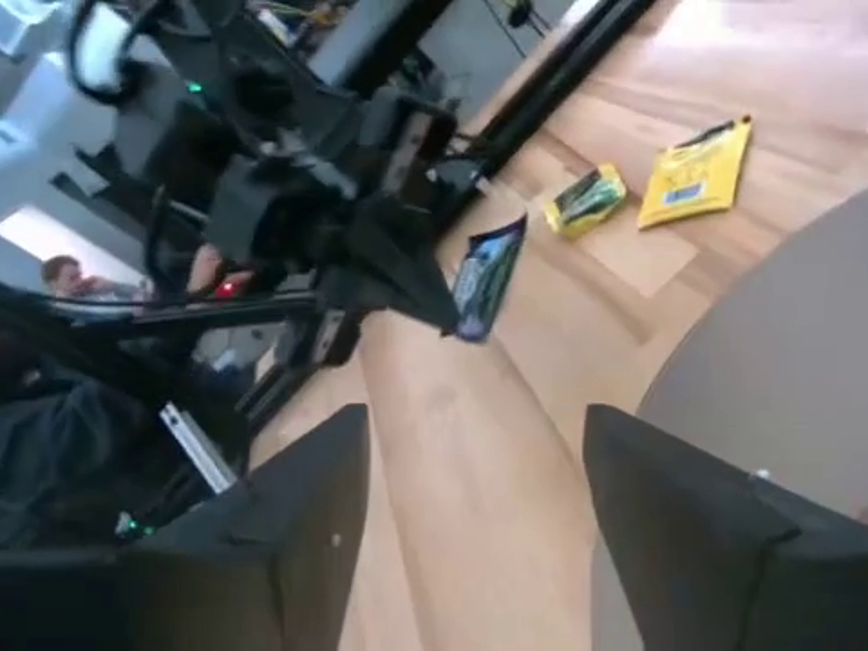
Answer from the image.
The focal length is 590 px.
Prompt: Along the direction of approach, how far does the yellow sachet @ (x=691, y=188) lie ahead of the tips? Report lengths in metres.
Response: roughly 0.291 metres

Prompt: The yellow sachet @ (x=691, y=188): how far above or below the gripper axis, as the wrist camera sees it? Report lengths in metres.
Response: up 0.007 metres

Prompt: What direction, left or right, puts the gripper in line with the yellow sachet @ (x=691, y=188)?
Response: right

